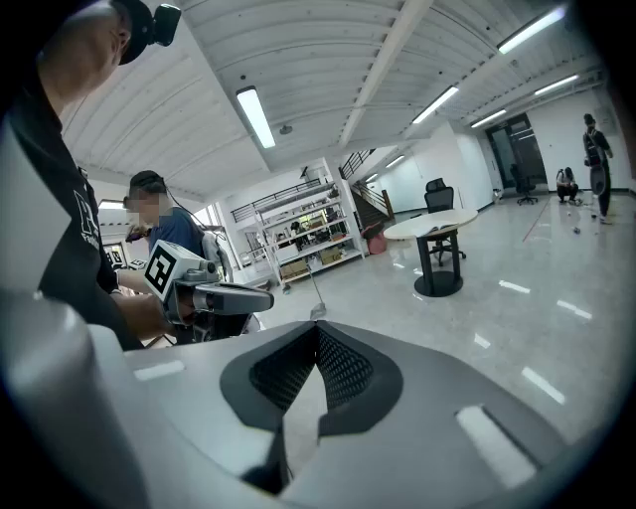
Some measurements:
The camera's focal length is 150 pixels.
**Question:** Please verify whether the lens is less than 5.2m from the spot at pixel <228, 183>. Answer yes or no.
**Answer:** yes

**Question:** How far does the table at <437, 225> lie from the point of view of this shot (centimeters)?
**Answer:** The table at <437, 225> sits about 106.5cm away.

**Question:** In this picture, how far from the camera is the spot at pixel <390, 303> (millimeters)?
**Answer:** The camera is 1580mm from the spot at pixel <390, 303>.

